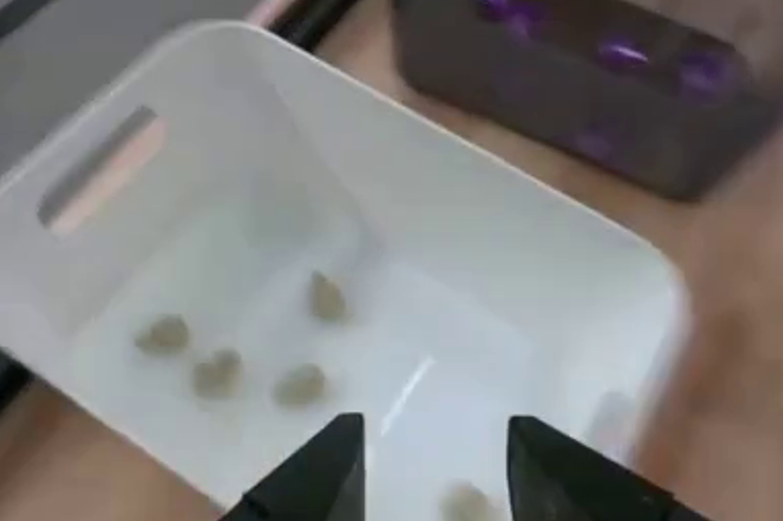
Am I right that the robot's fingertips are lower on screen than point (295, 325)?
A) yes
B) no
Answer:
A
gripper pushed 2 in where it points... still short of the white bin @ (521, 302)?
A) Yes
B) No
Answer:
A
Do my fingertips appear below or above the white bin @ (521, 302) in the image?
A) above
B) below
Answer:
B
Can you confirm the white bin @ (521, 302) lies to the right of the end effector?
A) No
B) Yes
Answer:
B
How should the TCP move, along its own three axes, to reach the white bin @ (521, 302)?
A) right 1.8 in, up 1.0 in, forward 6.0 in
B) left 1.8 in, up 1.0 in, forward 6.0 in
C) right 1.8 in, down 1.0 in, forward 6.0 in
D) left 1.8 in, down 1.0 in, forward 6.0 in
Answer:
C
